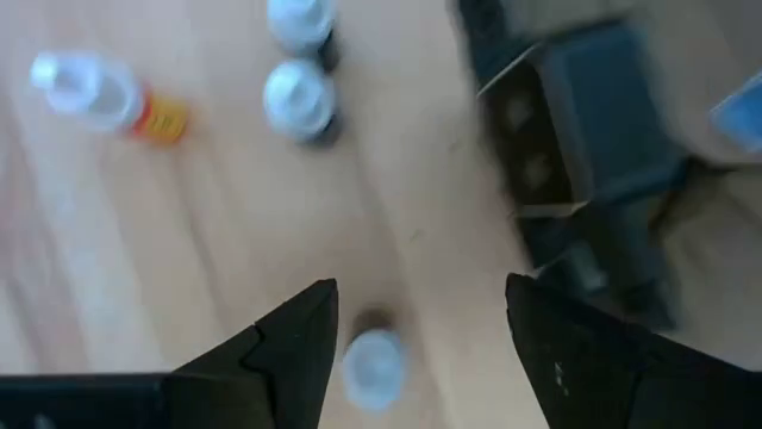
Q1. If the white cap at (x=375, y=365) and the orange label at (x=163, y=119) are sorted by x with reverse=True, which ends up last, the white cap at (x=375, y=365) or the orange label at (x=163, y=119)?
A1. the orange label

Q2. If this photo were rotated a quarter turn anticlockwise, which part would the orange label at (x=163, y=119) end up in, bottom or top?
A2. bottom

